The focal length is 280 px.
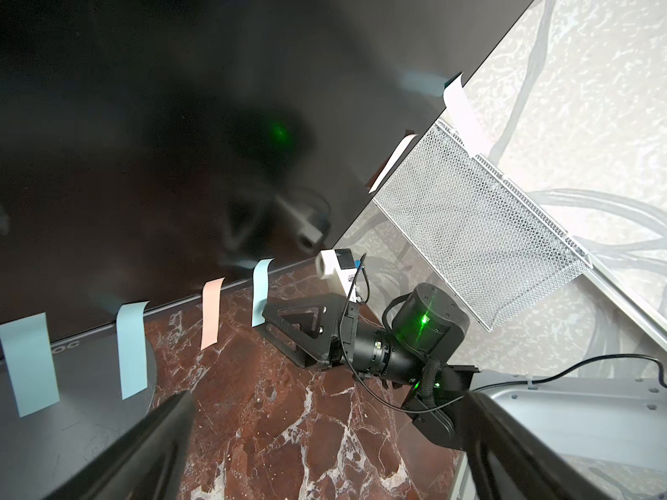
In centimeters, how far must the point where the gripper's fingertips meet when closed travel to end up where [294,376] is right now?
41.2

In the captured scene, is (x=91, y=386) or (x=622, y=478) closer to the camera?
(x=91, y=386)

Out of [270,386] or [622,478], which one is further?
[622,478]

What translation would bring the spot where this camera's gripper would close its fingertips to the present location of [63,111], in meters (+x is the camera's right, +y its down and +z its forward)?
(-0.094, -0.096, 0.001)

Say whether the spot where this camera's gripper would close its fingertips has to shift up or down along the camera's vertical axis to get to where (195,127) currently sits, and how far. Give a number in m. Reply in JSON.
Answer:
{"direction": "up", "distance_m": 0.106}

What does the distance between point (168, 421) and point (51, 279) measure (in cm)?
12.8

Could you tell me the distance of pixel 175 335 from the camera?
40.9cm

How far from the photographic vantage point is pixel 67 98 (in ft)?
0.31

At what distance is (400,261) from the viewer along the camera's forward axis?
0.71m

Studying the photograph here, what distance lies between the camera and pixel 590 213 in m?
0.49

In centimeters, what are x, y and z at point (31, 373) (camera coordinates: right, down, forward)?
(-19.0, 7.3, 17.1)

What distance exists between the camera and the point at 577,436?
254 mm

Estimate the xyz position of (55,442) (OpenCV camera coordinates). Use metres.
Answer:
(-0.278, 0.180, 0.272)

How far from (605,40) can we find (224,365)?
2.459ft

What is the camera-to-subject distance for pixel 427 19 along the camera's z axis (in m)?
0.18

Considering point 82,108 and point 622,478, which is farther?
point 622,478

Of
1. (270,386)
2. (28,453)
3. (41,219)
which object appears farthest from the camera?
(270,386)

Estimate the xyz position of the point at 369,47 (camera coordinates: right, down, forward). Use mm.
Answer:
(21, -112, 165)

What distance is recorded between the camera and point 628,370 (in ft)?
1.62

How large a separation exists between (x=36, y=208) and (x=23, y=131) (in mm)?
36

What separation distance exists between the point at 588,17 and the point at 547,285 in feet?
1.32

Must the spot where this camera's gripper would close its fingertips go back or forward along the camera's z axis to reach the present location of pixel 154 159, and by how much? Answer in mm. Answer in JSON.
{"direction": "forward", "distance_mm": 37}

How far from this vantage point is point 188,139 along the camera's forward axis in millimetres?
136

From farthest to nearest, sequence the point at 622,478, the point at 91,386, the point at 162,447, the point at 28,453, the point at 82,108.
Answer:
the point at 622,478
the point at 91,386
the point at 28,453
the point at 82,108
the point at 162,447

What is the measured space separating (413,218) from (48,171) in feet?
2.06

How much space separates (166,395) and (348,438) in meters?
0.28

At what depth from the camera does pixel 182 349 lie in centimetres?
40.2
